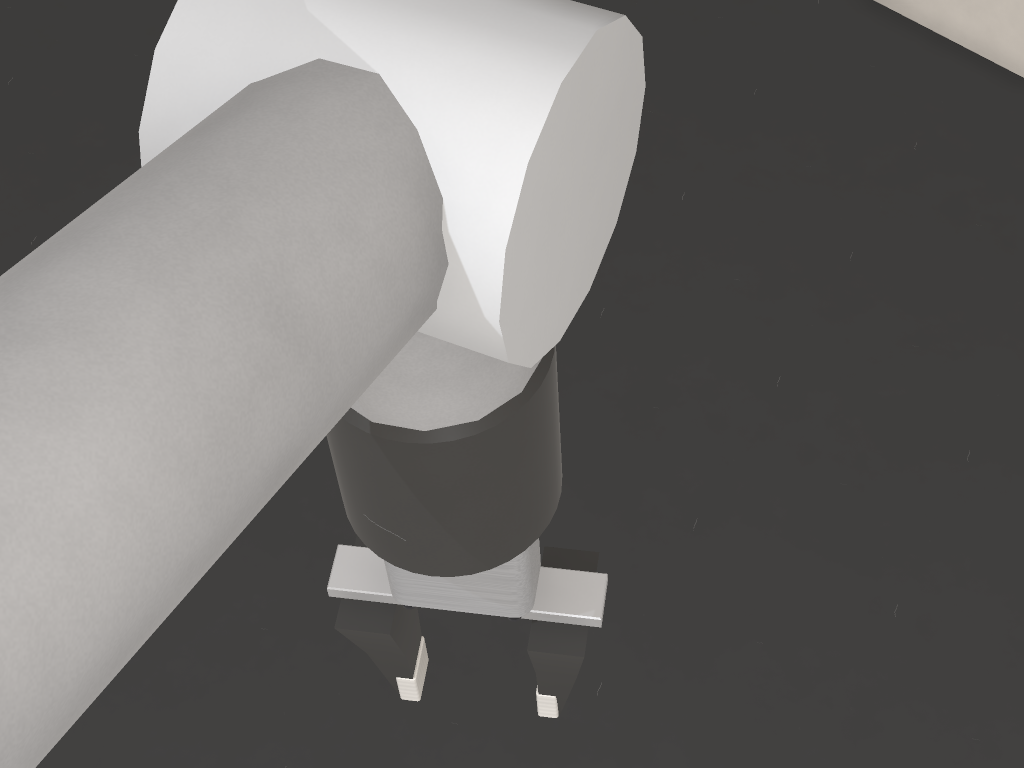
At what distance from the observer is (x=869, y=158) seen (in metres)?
2.395

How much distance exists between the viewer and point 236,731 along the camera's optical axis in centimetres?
181.9

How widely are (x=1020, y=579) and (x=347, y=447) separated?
164.5cm

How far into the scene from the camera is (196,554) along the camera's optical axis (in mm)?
269

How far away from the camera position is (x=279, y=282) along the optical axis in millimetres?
288

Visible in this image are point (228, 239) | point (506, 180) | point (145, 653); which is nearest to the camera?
point (228, 239)

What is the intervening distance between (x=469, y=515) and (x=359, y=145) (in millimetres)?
149

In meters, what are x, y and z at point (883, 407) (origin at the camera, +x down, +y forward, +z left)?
(0.030, 2.099, -0.472)

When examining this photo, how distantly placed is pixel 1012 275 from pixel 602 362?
1.906 ft

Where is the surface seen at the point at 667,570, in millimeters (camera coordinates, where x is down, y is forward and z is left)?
(220, 1946, -183)

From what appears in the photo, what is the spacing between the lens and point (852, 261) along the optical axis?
2.263 m

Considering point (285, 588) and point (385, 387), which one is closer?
point (385, 387)

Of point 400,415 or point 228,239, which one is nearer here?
point 228,239

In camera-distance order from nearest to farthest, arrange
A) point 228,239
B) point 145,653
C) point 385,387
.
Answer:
point 228,239 < point 385,387 < point 145,653

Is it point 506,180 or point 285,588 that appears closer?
point 506,180

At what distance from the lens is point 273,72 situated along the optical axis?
33.9cm

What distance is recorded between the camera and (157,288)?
10.72 inches

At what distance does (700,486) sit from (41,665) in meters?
1.815

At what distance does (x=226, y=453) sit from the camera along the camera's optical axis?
0.889 ft

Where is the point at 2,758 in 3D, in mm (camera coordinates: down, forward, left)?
(52, 230, 71)

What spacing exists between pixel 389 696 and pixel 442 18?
1569mm

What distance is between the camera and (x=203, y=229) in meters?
0.285

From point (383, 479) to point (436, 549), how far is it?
0.033m
